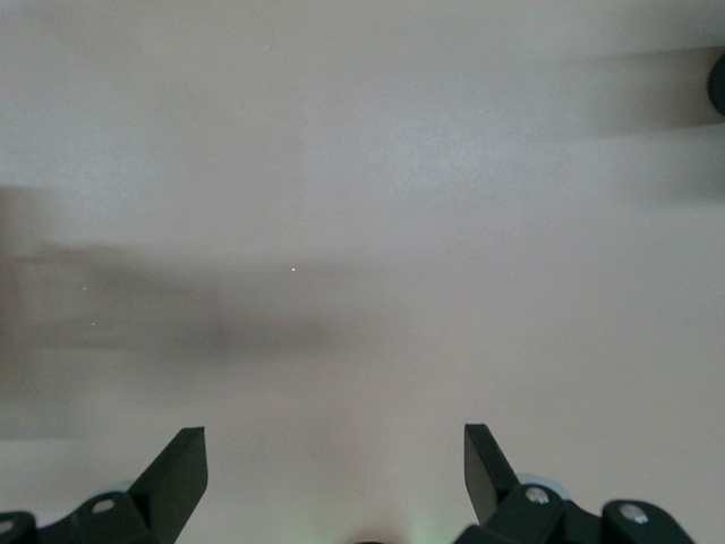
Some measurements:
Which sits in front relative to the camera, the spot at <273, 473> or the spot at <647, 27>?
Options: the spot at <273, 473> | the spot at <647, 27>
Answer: the spot at <647, 27>
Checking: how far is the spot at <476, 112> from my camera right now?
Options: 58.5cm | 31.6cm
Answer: 58.5cm
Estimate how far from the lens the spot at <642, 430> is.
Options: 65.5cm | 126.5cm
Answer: 65.5cm
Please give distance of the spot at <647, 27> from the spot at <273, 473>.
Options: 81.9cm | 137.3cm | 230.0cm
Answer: 81.9cm
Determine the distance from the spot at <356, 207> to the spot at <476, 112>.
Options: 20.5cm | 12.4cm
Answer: 20.5cm
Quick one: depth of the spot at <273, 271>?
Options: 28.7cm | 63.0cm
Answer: 63.0cm
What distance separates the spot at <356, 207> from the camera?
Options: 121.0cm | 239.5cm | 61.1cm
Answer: 61.1cm
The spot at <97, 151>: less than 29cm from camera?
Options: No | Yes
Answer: No
